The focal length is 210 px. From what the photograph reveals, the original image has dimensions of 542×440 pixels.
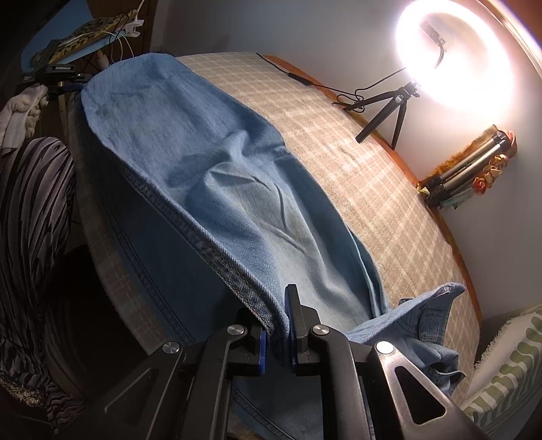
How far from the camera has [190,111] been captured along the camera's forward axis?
0.767 ft

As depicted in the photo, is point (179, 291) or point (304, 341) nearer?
point (304, 341)

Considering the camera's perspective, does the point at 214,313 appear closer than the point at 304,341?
No

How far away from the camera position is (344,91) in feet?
1.581

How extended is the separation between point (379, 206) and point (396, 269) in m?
0.109

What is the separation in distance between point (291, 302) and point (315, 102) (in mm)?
466

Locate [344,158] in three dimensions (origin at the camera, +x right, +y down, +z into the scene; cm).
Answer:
(12.7, -13.0, 33.5)

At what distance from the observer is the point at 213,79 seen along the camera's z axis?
328 millimetres

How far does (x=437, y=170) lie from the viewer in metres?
0.399

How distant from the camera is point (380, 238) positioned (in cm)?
28.1

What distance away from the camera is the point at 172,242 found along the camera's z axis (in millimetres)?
161

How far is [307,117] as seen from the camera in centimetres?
35.9

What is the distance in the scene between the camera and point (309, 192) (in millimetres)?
231

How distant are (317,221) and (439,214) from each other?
473 millimetres

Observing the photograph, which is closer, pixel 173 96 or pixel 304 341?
pixel 304 341

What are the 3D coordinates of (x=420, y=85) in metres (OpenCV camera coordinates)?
(0.330, -0.327, 0.284)

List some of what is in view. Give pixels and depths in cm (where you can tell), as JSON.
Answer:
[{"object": "small tripod", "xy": [390, 112], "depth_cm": 35.1}, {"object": "green-striped cushion", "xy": [508, 372]}, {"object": "checked cloth", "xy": [356, 169], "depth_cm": 33.4}, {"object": "lit ring light", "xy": [457, 54]}]

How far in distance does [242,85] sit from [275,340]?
43.7 cm
